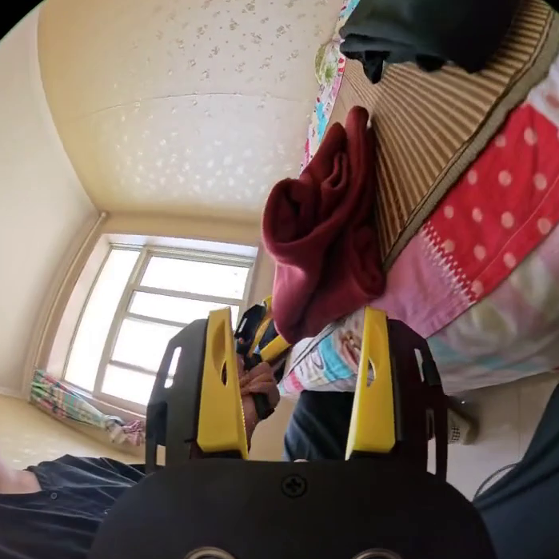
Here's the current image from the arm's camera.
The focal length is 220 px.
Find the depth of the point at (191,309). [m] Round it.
Relative to the camera, the point at (191,309) sits at a depth of 2.4 m.
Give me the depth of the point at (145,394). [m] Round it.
Along the camera's viewing axis, the point at (145,394) is 1.9 m out.
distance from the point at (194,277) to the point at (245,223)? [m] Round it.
Taking depth into account, the point at (194,277) and the point at (245,223) are 0.9 m apart.
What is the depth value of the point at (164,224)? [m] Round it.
The point at (164,224) sits 2.6 m from the camera.
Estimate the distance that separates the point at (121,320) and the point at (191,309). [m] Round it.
The point at (121,320) and the point at (191,309) sit about 0.9 m from each other.
